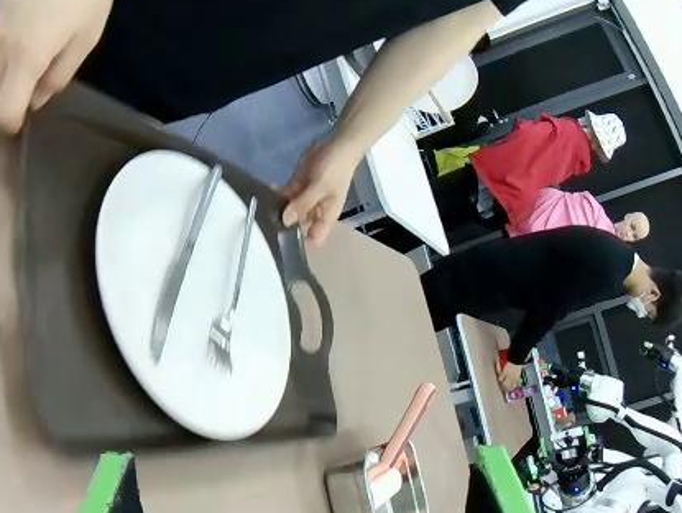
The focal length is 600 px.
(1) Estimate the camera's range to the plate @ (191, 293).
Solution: 501 millimeters
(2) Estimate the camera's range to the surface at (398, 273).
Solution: 1155 millimeters
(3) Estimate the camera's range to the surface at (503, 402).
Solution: 2426 millimeters
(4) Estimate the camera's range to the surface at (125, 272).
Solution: 435 millimeters
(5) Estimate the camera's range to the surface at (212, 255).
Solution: 552 millimeters
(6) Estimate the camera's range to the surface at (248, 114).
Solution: 2708 millimeters
